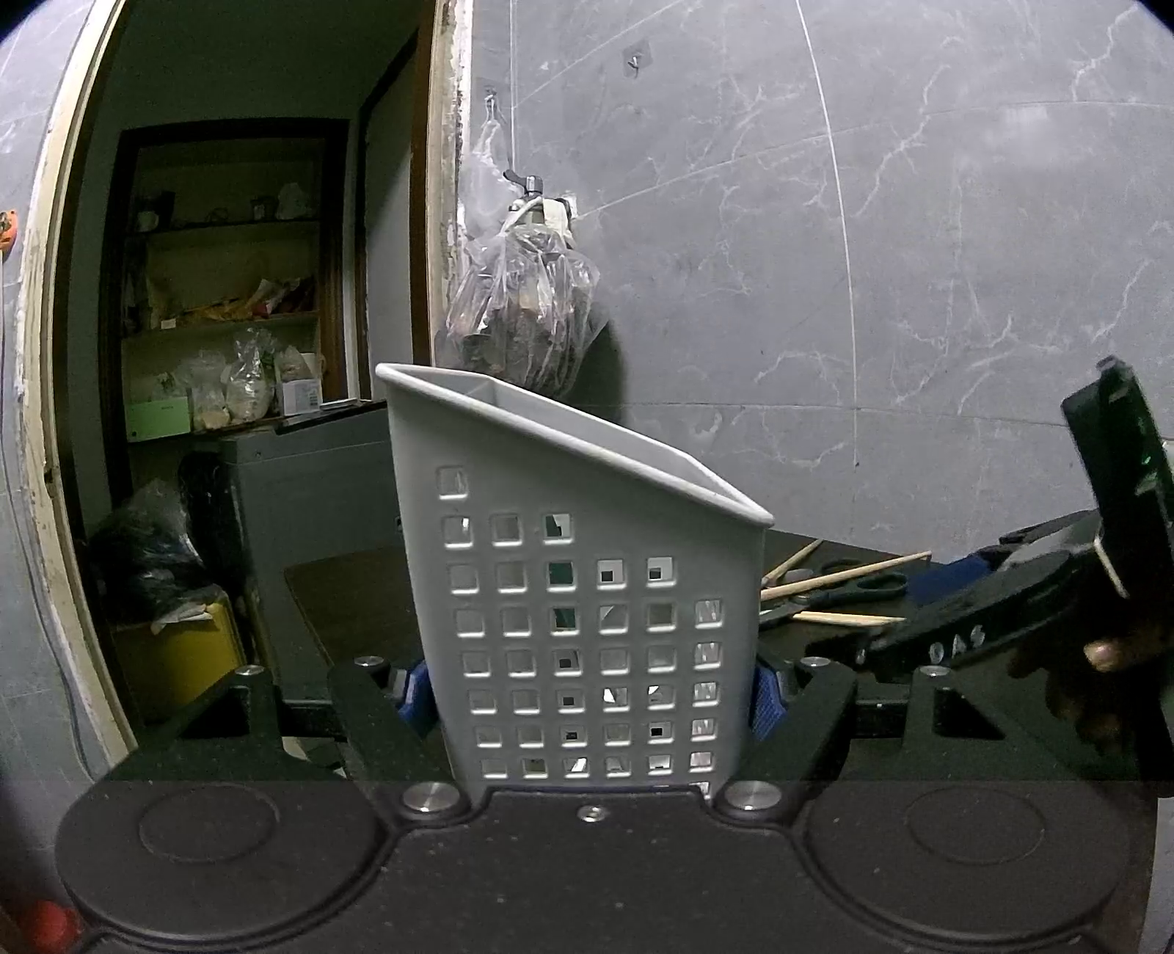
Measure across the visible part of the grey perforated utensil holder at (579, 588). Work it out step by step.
True size ≈ 7.1 cm
Edges: (411, 580), (758, 579)
Size in pixels = √((758 − 411)² + (580 − 579)²) = 347 px
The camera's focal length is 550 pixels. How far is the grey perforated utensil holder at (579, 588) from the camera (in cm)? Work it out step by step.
Depth = focal length × true size / size in pixels = 550 × 7.1 / 347 = 11.3 cm
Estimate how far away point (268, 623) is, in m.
1.055
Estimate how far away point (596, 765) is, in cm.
11.5
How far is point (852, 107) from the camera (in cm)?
40.9
